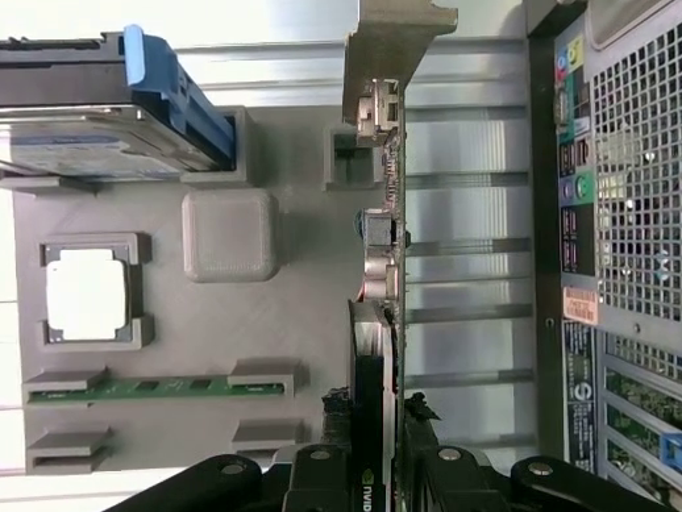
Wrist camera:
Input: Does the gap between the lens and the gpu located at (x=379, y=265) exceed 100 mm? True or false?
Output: true
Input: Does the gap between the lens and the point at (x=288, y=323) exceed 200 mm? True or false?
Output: true
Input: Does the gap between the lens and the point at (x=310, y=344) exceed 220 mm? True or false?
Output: true
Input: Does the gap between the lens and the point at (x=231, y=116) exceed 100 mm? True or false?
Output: true
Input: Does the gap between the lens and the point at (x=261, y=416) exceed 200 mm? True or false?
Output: true
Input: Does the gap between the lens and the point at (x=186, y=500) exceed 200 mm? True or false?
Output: false
